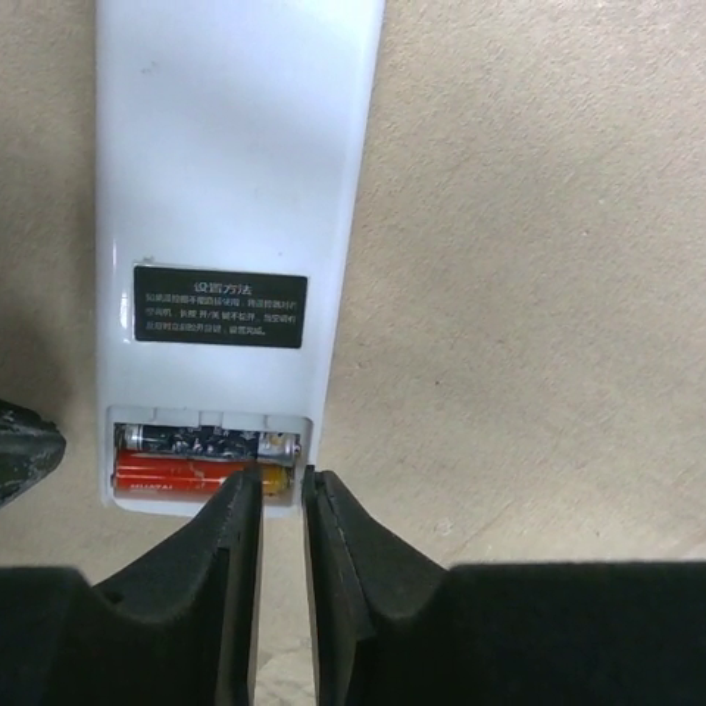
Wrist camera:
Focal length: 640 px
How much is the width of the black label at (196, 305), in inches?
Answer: 0.6 inches
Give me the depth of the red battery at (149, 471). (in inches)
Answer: 6.3 inches
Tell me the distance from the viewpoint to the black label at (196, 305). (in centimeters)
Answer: 13.9 centimeters
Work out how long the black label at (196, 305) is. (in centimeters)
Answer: 3.6 centimeters
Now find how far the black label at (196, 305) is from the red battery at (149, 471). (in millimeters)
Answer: 48 millimeters
